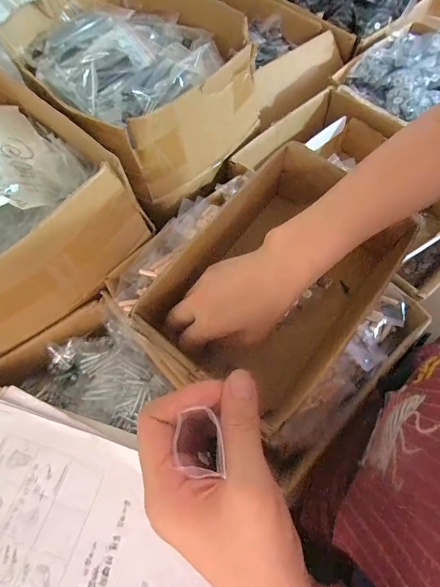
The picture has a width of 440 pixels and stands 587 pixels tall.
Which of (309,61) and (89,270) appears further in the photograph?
(309,61)

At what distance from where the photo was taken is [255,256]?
297 mm

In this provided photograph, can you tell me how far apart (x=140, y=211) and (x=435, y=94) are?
0.469 metres

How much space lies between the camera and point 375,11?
1.976 ft

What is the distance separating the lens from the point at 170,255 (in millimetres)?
420

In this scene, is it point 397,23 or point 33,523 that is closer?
point 33,523

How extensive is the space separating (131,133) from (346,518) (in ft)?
1.393

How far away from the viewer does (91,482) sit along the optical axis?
1.069 ft

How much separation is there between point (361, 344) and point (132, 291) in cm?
27.4

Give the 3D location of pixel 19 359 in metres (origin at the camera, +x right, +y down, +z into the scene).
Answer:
(-0.232, 0.076, 0.406)

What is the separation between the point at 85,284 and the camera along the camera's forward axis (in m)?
0.409

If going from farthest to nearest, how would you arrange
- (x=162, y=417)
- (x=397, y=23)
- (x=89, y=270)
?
(x=397, y=23), (x=89, y=270), (x=162, y=417)

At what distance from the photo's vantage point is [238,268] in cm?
30.0

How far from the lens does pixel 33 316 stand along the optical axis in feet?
1.285

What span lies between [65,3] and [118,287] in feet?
1.632

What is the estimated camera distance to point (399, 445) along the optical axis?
9.52 inches

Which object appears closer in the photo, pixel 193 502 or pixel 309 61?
pixel 193 502

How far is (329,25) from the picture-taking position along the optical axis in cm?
63.3

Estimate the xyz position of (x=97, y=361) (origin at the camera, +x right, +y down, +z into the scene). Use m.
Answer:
(-0.148, 0.082, 0.422)

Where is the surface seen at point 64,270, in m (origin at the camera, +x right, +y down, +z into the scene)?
(-0.167, -0.025, 0.372)

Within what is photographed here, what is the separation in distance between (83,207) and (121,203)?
50mm

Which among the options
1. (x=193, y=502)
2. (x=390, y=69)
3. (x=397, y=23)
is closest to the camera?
(x=193, y=502)

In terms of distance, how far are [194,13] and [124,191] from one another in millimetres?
364
